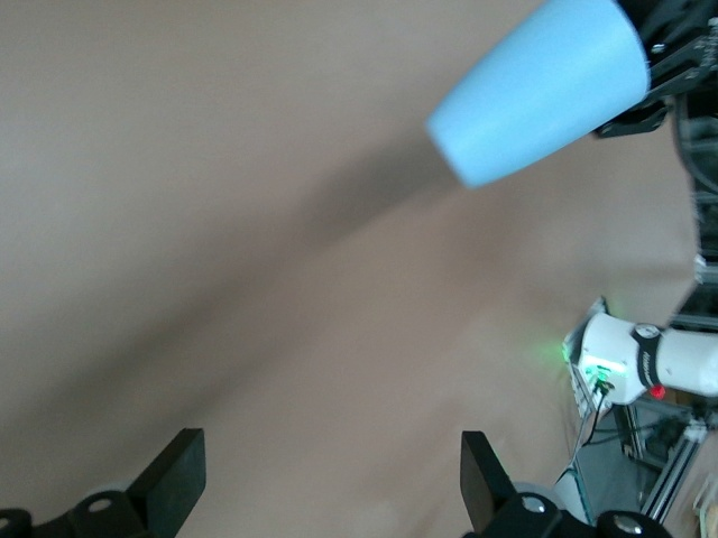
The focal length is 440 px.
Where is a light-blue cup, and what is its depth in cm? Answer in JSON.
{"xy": [569, 70], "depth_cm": 25.5}
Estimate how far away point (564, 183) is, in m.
0.864
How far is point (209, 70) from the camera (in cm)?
45.2
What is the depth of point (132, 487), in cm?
11.7
